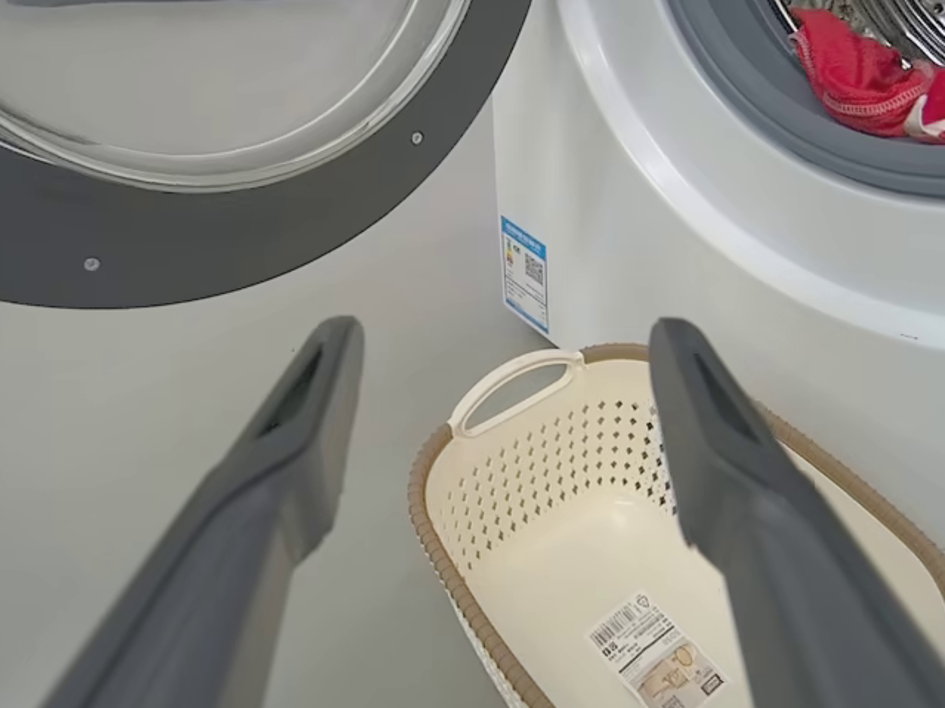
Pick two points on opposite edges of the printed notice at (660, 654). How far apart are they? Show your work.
True span ≈ 5.3 cm
Edge pixels: (627, 684), (683, 636)
Span in the image = √((683 − 627)² + (684 − 636)²) = 74 px
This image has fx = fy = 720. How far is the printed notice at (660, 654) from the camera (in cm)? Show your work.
Distance = focal length × true span / span in the image = 720 × 5.3 / 74 = 51.6 cm
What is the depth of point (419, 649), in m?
0.524
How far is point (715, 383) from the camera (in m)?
0.090
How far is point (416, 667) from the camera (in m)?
0.513
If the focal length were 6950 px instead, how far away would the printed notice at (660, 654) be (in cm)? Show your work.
Distance = focal length × true span / span in the image = 6950 × 5.3 / 74 = 497.8 cm
